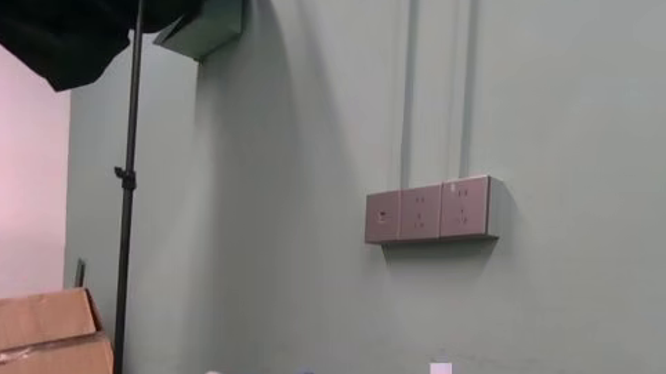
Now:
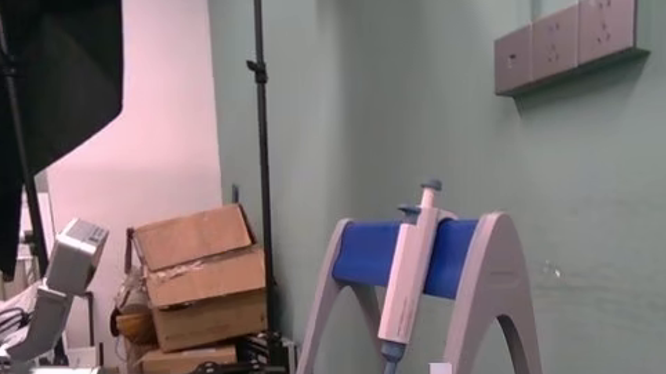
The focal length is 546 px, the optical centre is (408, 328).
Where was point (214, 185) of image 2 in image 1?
[57, 257]
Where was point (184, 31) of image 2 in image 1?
[40, 94]
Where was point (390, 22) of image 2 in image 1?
[268, 148]
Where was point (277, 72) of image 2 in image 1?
[144, 161]
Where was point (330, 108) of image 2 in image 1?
[200, 210]
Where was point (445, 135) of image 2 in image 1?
[315, 265]
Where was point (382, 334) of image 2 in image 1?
out of view
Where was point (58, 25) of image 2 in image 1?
out of view
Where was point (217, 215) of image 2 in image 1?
[58, 299]
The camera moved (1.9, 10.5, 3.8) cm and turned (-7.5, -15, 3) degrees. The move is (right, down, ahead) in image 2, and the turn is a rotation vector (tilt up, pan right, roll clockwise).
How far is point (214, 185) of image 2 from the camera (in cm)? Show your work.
Same point in image 1: (57, 257)
Lens distortion: small
Corrected for the turn = (57, 257) rotated by (7.5, 15, -3) degrees = (224, 209)
Shift in y = 209 − 185 = 24 px
Pixels from centre = 209 − 328 = -119 px
Depth = (focal length × move down − pixels from centre × move ahead) / shift = (546 × 10.5 − (-119) × 3.8) / 24 = (5733 − (-452.2)) / 24 = 6185.2 / 24 = 257.7 cm
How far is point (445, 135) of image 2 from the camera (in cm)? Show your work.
Same point in image 1: (315, 265)
Lens distortion: small
Corrected for the turn = (315, 265) rotated by (7.5, 15, -3) degrees = (454, 193)
Shift in y = 193 − 135 = 58 px
Pixels from centre = 193 − 328 = -135 px
Depth = (focal length × move down − pixels from centre × move ahead) / shift = (546 × 10.5 − (-135) × 3.8) / 58 = (5733 − (-513)) / 58 = 6246 / 58 = 107.7 cm
